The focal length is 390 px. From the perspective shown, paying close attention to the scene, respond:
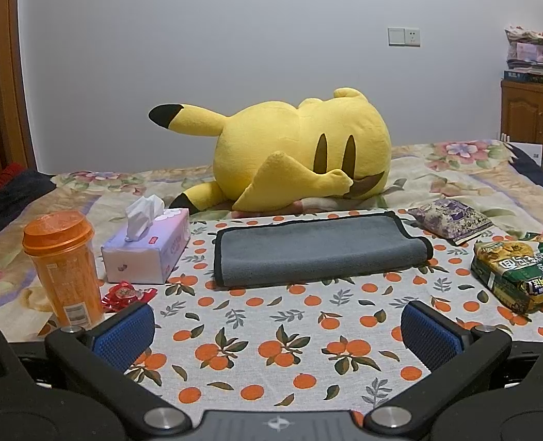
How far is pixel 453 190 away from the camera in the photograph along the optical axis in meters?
0.846

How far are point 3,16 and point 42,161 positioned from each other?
0.836 m

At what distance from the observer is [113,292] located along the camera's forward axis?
47.0 centimetres

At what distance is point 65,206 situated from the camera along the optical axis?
81.2 centimetres

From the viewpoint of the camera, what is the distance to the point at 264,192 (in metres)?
0.730

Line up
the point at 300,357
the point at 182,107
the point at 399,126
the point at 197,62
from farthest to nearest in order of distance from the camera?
the point at 399,126 > the point at 197,62 > the point at 182,107 > the point at 300,357

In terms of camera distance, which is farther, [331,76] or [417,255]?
[331,76]

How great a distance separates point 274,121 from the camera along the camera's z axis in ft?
2.550

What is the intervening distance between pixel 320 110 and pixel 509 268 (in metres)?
0.533

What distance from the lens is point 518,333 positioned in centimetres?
34.3

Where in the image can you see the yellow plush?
(298, 158)

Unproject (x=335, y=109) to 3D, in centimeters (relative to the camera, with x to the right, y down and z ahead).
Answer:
(13.7, -23.8, 79.2)

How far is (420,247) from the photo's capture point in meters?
0.505

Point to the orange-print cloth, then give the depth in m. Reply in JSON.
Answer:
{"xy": [277, 339], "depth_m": 0.391}

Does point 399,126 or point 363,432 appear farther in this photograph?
point 399,126

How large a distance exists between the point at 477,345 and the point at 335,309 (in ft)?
1.176

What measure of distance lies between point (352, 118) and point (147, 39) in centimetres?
133.8

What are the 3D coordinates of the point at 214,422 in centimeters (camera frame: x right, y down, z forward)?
(-1.0, 3.5, 6.0)

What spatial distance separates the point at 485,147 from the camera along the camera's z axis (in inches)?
42.53
